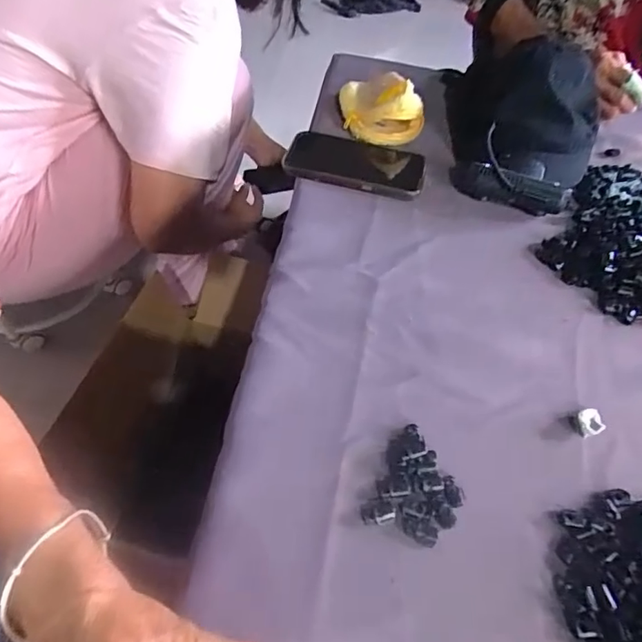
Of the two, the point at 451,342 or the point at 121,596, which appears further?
the point at 451,342

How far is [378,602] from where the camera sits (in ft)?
1.013

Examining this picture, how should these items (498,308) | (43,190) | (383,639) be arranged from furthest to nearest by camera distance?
(43,190) > (498,308) > (383,639)

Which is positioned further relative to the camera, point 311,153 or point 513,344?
point 311,153

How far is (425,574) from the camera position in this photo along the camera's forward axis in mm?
318

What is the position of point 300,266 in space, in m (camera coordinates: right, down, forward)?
(-0.019, -0.050, 0.471)

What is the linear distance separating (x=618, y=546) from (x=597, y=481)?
0.048 meters

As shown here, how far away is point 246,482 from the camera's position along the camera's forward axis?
0.348 meters

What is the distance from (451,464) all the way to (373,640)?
0.402 feet

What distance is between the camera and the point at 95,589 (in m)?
0.223

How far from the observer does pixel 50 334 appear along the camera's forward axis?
95.8cm

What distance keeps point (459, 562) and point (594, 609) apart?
8.1 centimetres

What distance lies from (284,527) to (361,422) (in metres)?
0.093

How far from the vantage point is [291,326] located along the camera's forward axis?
17.15 inches

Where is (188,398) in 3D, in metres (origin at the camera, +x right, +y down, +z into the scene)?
(-0.226, 0.132, 0.880)

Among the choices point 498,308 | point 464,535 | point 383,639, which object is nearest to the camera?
point 383,639

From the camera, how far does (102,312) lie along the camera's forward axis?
1.006 metres

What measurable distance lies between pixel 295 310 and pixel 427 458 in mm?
165

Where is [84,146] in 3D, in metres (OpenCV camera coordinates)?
(-0.324, -0.240, 0.708)

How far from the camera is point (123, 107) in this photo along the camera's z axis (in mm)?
642

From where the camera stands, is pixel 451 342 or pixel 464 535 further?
pixel 451 342

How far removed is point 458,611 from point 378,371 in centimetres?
17.2

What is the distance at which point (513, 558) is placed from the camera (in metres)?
0.331
